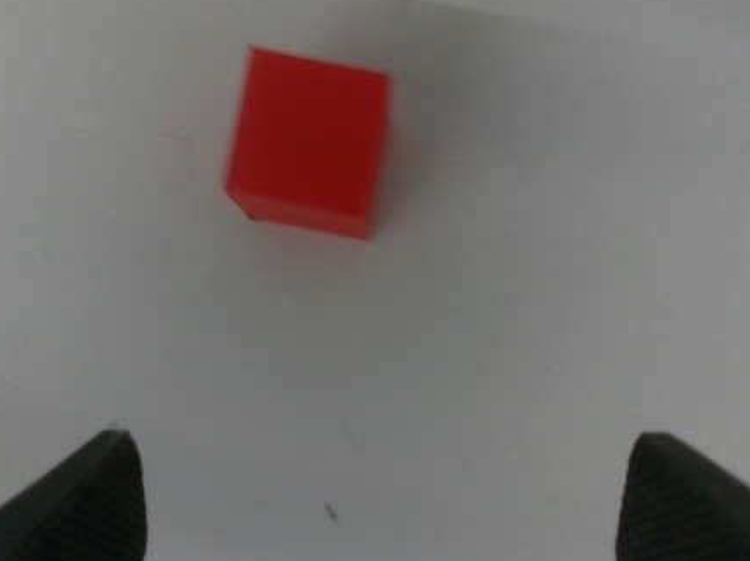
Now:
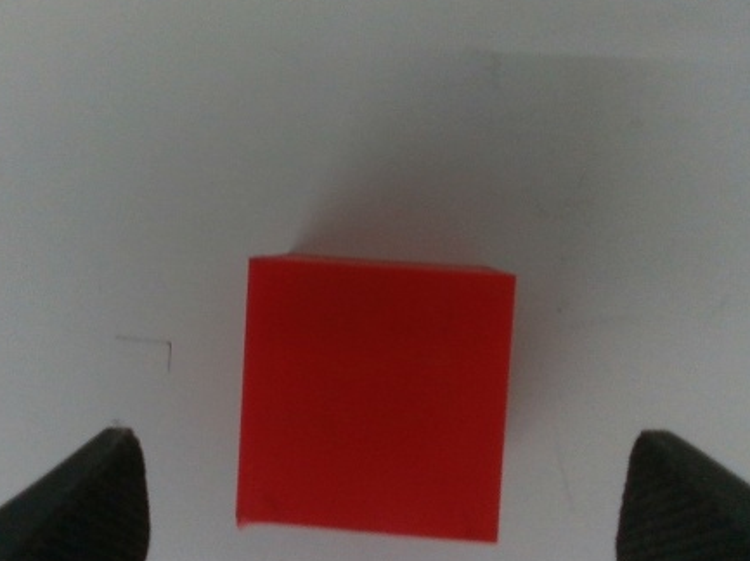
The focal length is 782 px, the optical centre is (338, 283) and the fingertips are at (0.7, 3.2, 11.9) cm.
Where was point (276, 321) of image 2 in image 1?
[264, 83]
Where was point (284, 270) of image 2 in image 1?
[273, 57]
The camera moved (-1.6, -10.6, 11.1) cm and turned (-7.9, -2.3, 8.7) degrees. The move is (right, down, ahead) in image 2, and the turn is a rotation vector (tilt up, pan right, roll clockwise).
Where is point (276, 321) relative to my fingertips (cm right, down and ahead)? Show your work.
Match in image 1: (264, 83)
Lens distortion: small
Without the rotation = (264, 83) rotated by (7.9, 2.3, -8.7) degrees = (254, -23)
Disparity in y = -23 - 321 = -344 px
Pixels from centre = -23 - 283 = -306 px
Depth = (focal length * move down - pixels from centre * move ahead) / disparity = (782 * (-10.6) - (-306) * 11.1) / (-344) = (-8289.2 - (-3396.6)) / (-344) = -4892.6 / (-344) = 14.2 cm
Right of the camera = (x - centre x) * depth / focal length = (276 - 338) * 14.2 / 782 = -1.1 cm
Down from the camera = (y - centre y) * depth / focal length = (321 - 283) * 14.2 / 782 = 0.7 cm
Offset = (right, down, depth) - fingertips = (-1.1, 0.7, 14.2) - (0.7, 3.2, 11.9) = (-1.8, -2.5, 2.3) cm
Between the fingers? no
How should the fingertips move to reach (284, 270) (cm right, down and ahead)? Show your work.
Match in image 1: (273, 57)
Lens distortion: small
Without the rotation = (273, 57) rotated by (7.9, 2.3, -8.7) degrees = (259, -53)
Disparity in y = -53 - 270 = -323 px
Pixels from centre = -53 - 283 = -336 px
Depth = (focal length * move down - pixels from centre * move ahead) / disparity = (782 * (-10.6) - (-336) * 11.1) / (-323) = (-8289.2 - (-3729.6)) / (-323) = -4559.6 / (-323) = 14.1 cm
Right of the camera = (x - centre x) * depth / focal length = (284 - 338) * 14.1 / 782 = -1.0 cm
Down from the camera = (y - centre y) * depth / focal length = (270 - 283) * 14.1 / 782 = -0.2 cm
Offset = (right, down, depth) - fingertips = (-1.0, -0.2, 14.1) - (0.7, 3.2, 11.9) = (-1.7, -3.4, 2.2) cm
Between the fingers? no
